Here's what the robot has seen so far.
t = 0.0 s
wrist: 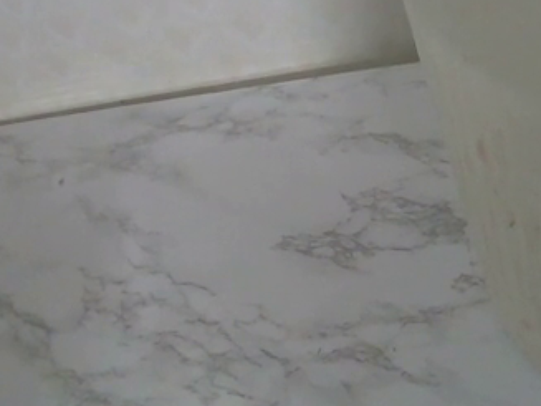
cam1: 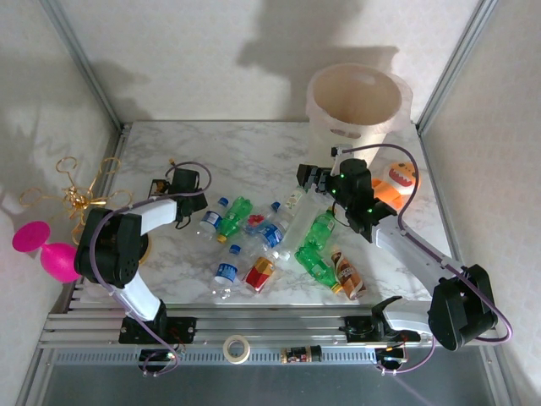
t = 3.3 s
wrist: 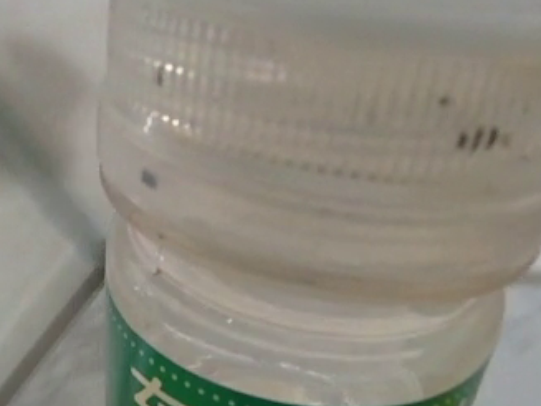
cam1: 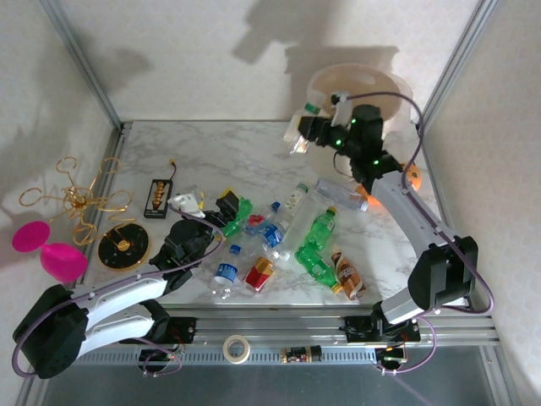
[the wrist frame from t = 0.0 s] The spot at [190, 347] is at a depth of 39 cm.
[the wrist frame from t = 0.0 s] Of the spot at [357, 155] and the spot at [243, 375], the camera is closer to the spot at [243, 375].
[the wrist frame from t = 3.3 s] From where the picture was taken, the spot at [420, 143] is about 7 cm away.
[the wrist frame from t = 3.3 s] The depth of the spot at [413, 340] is 7 cm.
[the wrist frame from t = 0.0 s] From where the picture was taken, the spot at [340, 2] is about 49 cm away.
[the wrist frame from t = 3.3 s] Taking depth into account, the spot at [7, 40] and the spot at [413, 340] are 67 cm apart.
